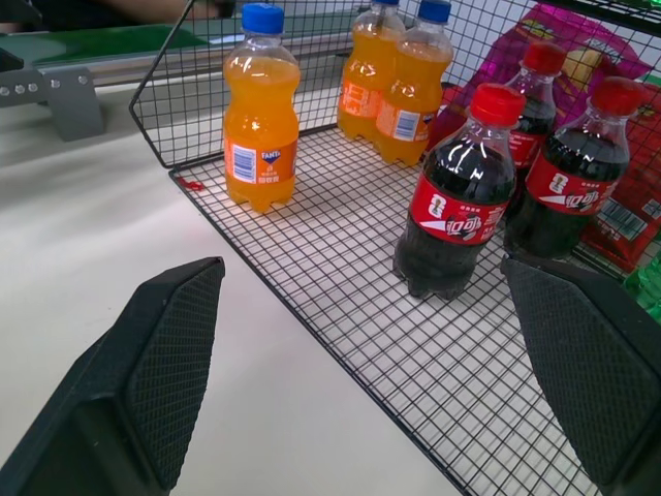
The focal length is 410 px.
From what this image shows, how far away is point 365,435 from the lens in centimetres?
23.3

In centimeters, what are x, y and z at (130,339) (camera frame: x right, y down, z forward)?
(-3.1, 1.5, 6.4)

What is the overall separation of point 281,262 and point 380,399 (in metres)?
0.13

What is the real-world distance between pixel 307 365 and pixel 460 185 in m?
0.15

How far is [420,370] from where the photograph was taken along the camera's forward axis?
0.27m

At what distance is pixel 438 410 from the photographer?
25.1 centimetres

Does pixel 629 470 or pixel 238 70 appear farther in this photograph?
pixel 238 70

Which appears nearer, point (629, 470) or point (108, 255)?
point (629, 470)

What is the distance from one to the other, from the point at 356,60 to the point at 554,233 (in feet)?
0.87

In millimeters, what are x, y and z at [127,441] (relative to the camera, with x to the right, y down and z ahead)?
(-29, 29, 59)

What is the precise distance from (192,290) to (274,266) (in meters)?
0.24

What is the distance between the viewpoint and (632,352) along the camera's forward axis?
0.202 feet

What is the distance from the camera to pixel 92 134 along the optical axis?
0.42m

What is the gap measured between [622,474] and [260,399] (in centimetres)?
20.4

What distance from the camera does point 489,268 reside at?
0.35 metres

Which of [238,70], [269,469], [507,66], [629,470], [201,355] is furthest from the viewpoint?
[507,66]

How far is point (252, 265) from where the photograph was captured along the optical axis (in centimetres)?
31.9

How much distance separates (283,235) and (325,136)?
0.19 m

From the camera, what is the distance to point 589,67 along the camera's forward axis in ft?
1.24

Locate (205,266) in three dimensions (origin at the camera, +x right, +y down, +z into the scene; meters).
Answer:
(-0.026, 0.004, 0.088)

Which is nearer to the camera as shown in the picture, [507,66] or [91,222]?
[91,222]

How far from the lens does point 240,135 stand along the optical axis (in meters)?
0.32

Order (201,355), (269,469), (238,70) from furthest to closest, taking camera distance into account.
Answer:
(238,70) > (269,469) > (201,355)
